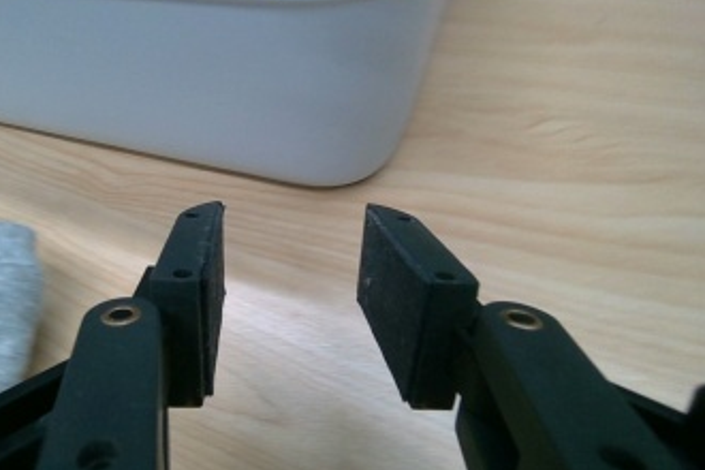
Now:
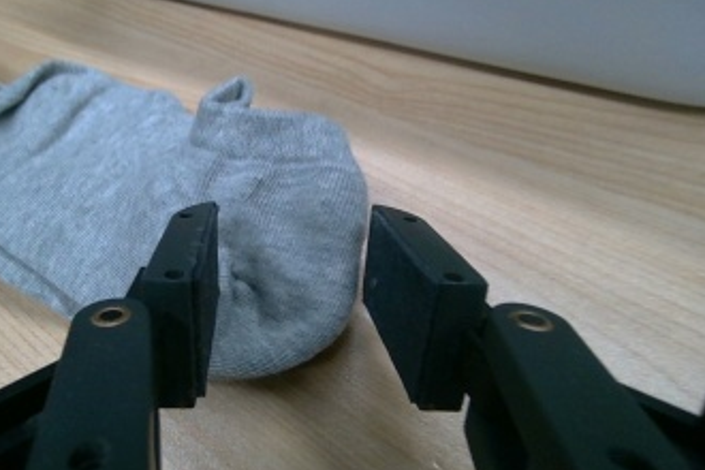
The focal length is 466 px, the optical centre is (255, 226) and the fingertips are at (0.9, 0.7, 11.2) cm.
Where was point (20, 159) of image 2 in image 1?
out of view
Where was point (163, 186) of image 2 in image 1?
out of view
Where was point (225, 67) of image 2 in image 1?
out of view
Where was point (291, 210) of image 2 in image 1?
out of view
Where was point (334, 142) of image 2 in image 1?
[15, 242]
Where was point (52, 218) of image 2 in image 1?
out of view
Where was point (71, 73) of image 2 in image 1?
out of view
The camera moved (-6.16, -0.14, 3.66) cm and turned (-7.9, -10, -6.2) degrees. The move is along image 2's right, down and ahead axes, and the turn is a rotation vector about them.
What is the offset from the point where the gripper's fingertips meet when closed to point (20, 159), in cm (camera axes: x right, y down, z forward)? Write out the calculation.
Match in image 1: out of view, so can't triangulate
Depth by eye ~ 16.4 cm
Right of the camera = (x - centre x) * depth / focal length = (20 - 255) * 16.4 / 466 = -8.3 cm
Down from the camera = (y - centre y) * depth / focal length = (159 - 226) * 16.4 / 466 = -2.4 cm
Offset = (right, down, depth) - fingertips = (-8.3, -2.4, 16.4) - (0.9, 0.7, 11.2) = (-9.2, -3.1, 5.2) cm
Between the fingers? no
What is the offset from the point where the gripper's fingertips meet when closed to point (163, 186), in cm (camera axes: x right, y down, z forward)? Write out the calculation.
Match in image 1: out of view, so can't triangulate
Depth by eye ~ 12.1 cm
Right of the camera = (x - centre x) * depth / focal length = (163 - 255) * 12.1 / 466 = -2.4 cm
Down from the camera = (y - centre y) * depth / focal length = (186 - 226) * 12.1 / 466 = -1.0 cm
Offset = (right, down, depth) - fingertips = (-2.4, -1.0, 12.1) - (0.9, 0.7, 11.2) = (-3.3, -1.7, 0.9) cm
Between the fingers? maybe
